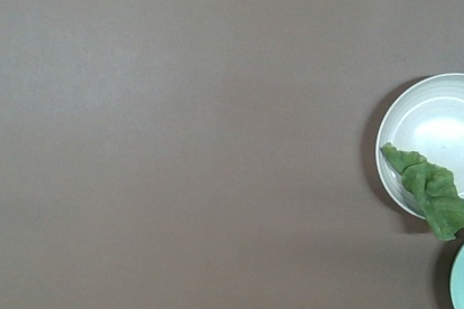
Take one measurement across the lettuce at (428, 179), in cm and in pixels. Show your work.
Actual size ≈ 12.1 cm
Edges: (409, 151), (461, 228)
Apparent size = √((461 - 409)² + (228 - 151)²) = 93 px
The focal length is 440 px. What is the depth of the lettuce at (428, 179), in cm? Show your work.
Depth = focal length × actual size / apparent size = 440 × 12.1 / 93 = 57.2 cm
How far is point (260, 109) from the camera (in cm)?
59.1
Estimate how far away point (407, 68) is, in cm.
58.2
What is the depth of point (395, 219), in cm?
60.7
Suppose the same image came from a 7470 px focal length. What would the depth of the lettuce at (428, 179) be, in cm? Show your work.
Depth = focal length × actual size / apparent size = 7470 × 12.1 / 93 = 971.9 cm
